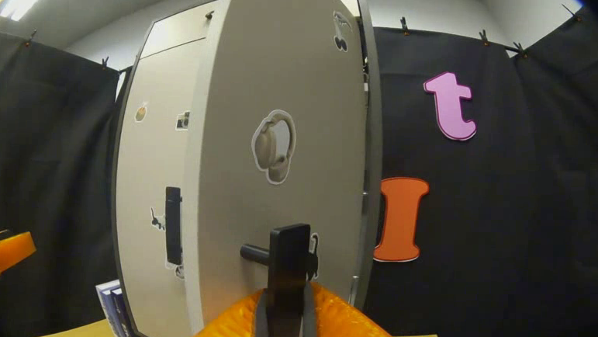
pixel (x=387, y=81) camera depth	76.1 centimetres.
depth reading for pixel (x=249, y=74)	14.9 centimetres.
pixel (x=408, y=312)–pixel (x=387, y=81) distance	88.7 centimetres.
pixel (x=468, y=119) z-depth	67.0 centimetres.
farther item, pixel (x=340, y=312) vs pixel (x=408, y=312)	Pixel (x=408, y=312).
